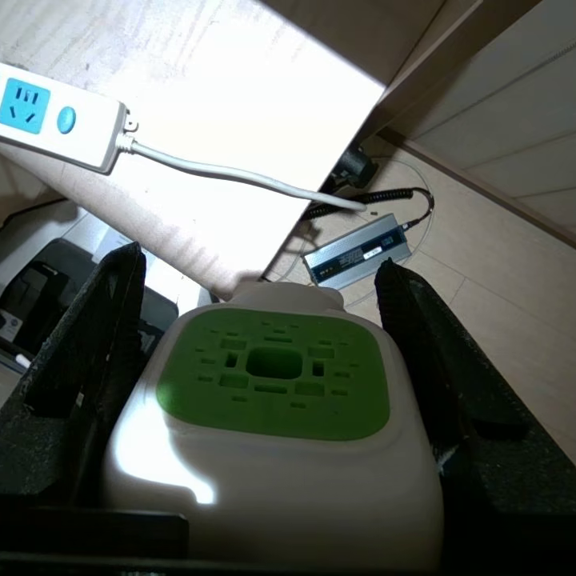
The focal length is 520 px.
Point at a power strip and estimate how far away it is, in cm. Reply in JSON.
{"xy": [27, 110], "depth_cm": 37.5}
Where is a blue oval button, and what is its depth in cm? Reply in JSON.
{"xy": [66, 117], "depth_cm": 37.7}
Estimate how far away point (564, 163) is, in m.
0.79
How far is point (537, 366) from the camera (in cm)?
110.1
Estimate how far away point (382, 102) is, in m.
0.39
